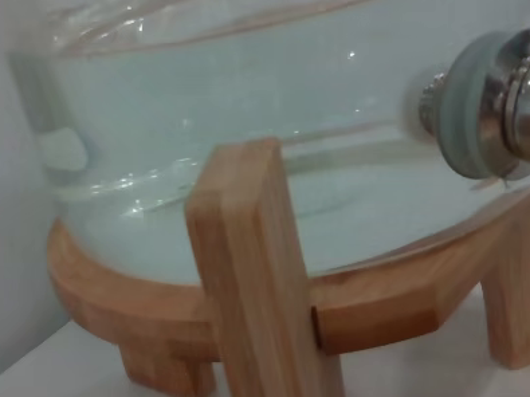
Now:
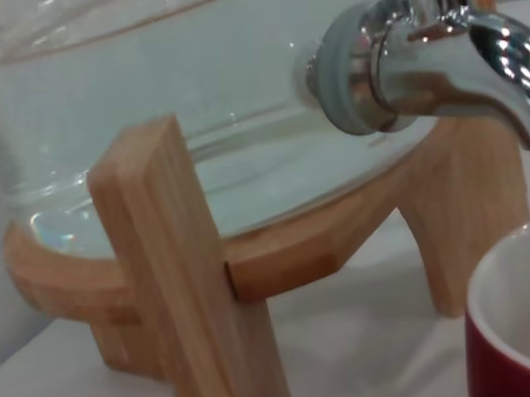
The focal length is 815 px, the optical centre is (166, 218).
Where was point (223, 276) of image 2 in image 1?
[309, 324]
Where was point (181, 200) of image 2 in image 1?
[281, 238]
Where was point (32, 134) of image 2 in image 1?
[98, 140]
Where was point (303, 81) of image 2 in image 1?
[415, 109]
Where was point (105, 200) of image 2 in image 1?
[203, 233]
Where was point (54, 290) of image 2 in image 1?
[108, 315]
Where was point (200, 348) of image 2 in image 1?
out of view
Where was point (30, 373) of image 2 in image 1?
[39, 381]
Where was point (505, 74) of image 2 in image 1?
out of view
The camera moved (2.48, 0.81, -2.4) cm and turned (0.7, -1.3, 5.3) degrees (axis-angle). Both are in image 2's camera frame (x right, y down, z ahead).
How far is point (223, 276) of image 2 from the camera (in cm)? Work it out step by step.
Match in image 1: (309, 324)
Lens distortion: small
Corrected for the turn = (309, 324) rotated by (-0.7, 1.3, -5.3) degrees = (338, 320)
Disparity in x = 338 − 223 = 115 px
Pixels from centre = 338 − 166 = 172 px
Depth = (focal length × move right − pixels from centre × move ahead) / disparity = (815 × 2.48 − 172 × (-2.4)) / 115 = (2021.2 − (-412.8)) / 115 = 2434 / 115 = 21.2 cm
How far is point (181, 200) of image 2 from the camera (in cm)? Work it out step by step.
Match in image 1: (281, 238)
Lens distortion: small
Corrected for the turn = (281, 238) rotated by (-0.7, 1.3, -5.3) degrees = (302, 236)
Disparity in x = 302 − 181 = 121 px
Pixels from centre = 302 − 166 = 136 px
Depth = (focal length × move right − pixels from centre × move ahead) / disparity = (815 × 2.48 − 136 × (-2.4)) / 121 = (2021.2 − (-326.4)) / 121 = 2347.6 / 121 = 19.4 cm
